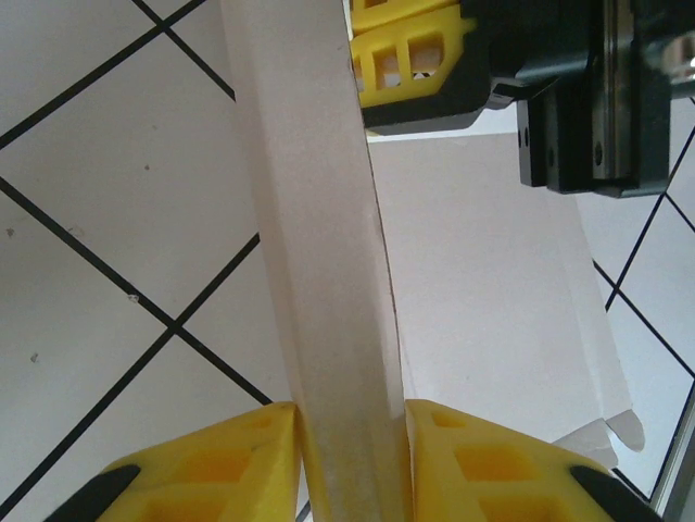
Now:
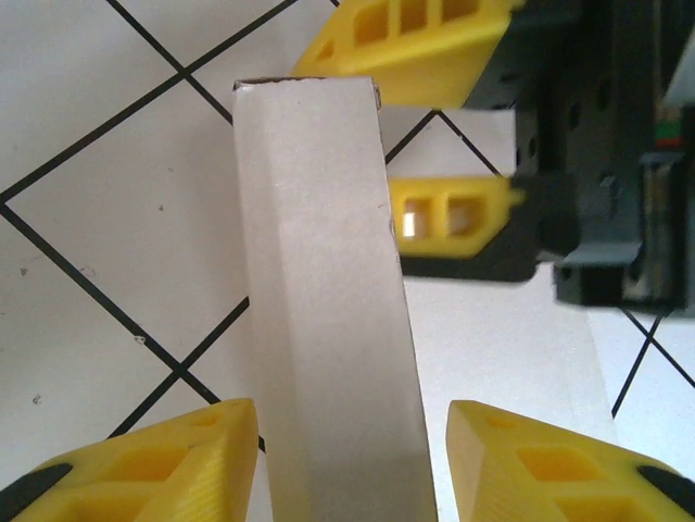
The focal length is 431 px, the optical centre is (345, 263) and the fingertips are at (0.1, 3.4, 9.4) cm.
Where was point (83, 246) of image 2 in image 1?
[69, 206]
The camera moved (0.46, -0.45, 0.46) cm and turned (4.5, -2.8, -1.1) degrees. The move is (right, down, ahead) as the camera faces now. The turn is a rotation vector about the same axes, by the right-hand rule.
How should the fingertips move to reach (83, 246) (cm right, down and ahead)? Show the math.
Match in image 1: (69, 206)
Lens distortion: small
Corrected for the turn = (69, 206) rotated by (-4.5, 2.8, 1.1) degrees = (101, 236)
Shift in x = 101 - 83 = 18 px
Pixels from centre = 101 - 345 = -244 px
Depth = (focal length * move right - pixels from centre * move ahead) / shift = (431 * 0.46 - (-244) * 0.46) / 18 = (198.26 - (-112.24)) / 18 = 310.5 / 18 = 17.2 cm
Right of the camera = (x - centre x) * depth / focal length = (83 - 345) * 17.2 / 431 = -10.5 cm
Down from the camera = (y - centre y) * depth / focal length = (246 - 263) * 17.2 / 431 = -0.7 cm
Offset = (right, down, depth) - fingertips = (-10.5, -0.7, 17.2) - (0.1, 3.4, 9.4) = (-10.6, -4.1, 7.8) cm
Would closing now pinch that exact spot? no
